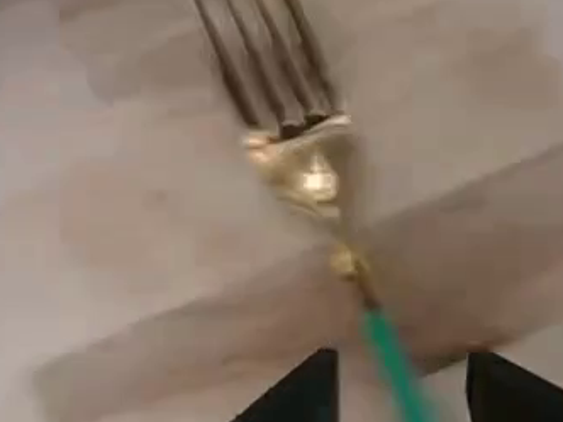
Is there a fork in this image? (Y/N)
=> Y
